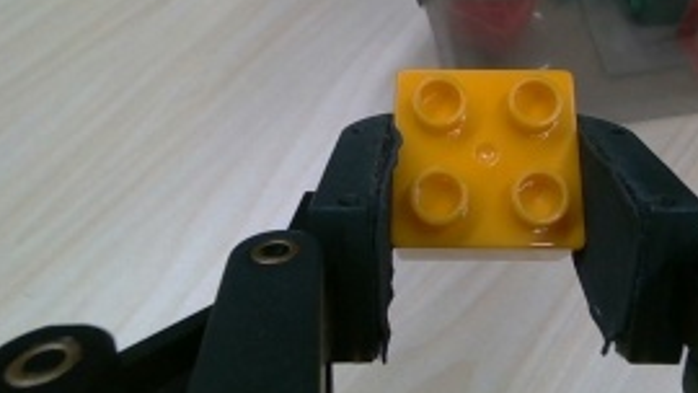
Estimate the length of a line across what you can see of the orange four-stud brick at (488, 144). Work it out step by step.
True span ~ 3.1 cm
Edge pixels: (488, 71), (488, 249)
Apparent span = 249 - 71 = 178 px
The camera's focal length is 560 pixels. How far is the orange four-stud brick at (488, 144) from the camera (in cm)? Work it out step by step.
Distance from the camera = focal length * true span / apparent span = 560 * 3.1 / 178 = 9.8 cm
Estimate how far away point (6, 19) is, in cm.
31.5
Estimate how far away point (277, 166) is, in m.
0.257
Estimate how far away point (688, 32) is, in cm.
17.6
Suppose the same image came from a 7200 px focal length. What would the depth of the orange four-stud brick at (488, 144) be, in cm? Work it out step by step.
Distance from the camera = focal length * true span / apparent span = 7200 * 3.1 / 178 = 125.4 cm
